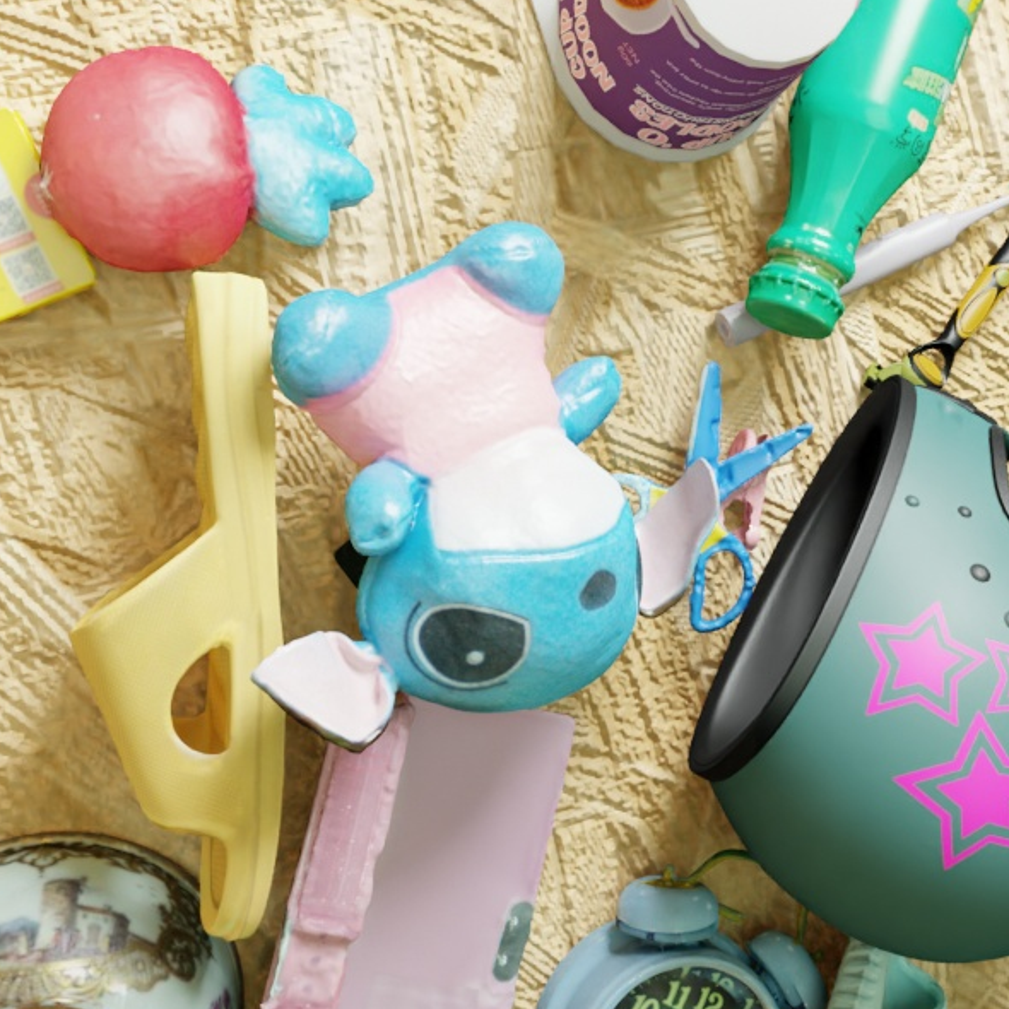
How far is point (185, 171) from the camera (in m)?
0.606
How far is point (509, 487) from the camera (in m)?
0.572
